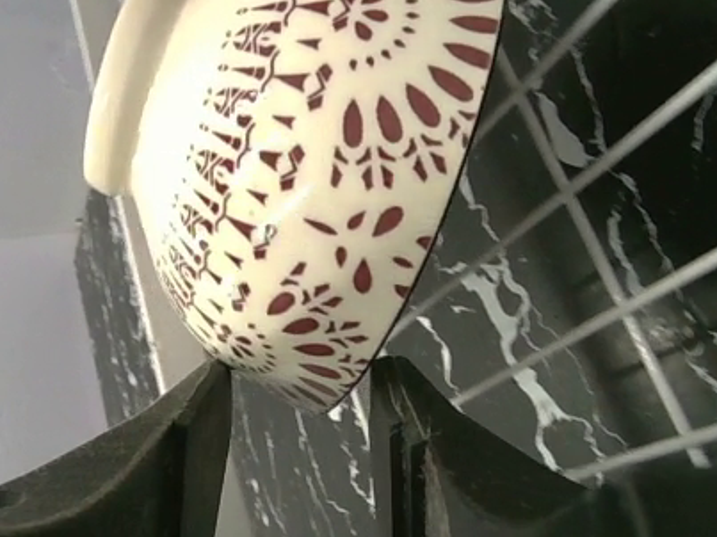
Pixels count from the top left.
**Estimate the distance between the camera and the white lattice bowl located at (289, 98).
(A) 3.7 centimetres
(B) 6.2 centimetres
(C) 10.2 centimetres
(D) 2.3 centimetres**
(C)

